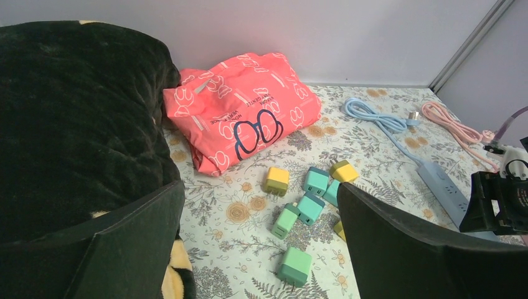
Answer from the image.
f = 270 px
If someone named the wrong side of the pale blue power strip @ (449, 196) for the plug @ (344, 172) from the camera's view, which side would a correction say: right or left? Left.
If the pale blue power strip stays put and the plug is nudged so they touch, which way is the plug nudged, left or right, as the camera sees it? Right.
